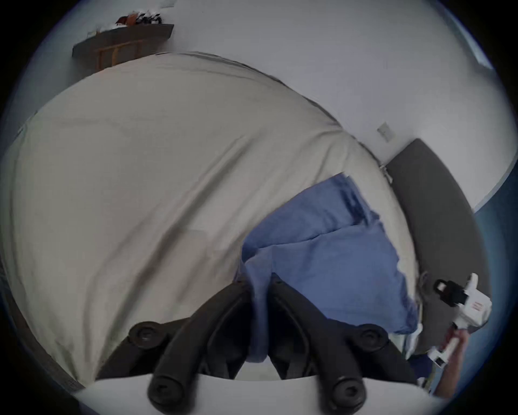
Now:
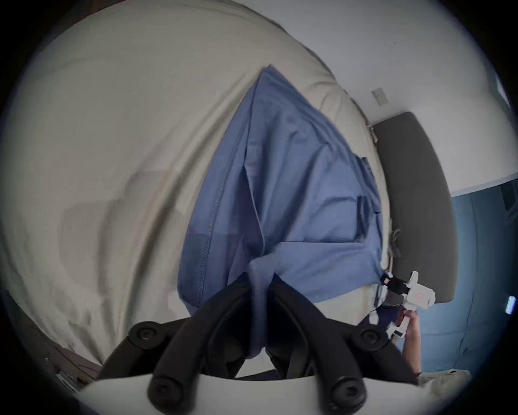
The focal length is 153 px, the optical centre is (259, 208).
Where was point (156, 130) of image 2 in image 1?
[139, 201]
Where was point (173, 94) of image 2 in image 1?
[159, 165]
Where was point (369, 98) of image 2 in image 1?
[377, 137]
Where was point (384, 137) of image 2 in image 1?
[399, 175]
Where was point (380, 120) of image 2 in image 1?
[391, 157]
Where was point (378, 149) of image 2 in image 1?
[395, 190]
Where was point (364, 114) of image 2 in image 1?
[375, 156]
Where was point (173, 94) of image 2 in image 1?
[158, 165]
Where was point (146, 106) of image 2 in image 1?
[134, 177]
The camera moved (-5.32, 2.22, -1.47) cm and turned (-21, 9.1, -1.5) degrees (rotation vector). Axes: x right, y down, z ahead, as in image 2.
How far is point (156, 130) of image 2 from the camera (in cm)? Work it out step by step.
Match in image 1: (139, 201)
Lens distortion: too large to triangulate
Estimated depth ≈ 12.3 cm
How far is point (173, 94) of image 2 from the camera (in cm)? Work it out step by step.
Match in image 1: (158, 165)
Lens distortion: too large to triangulate
Estimated depth ≈ 13.4 cm
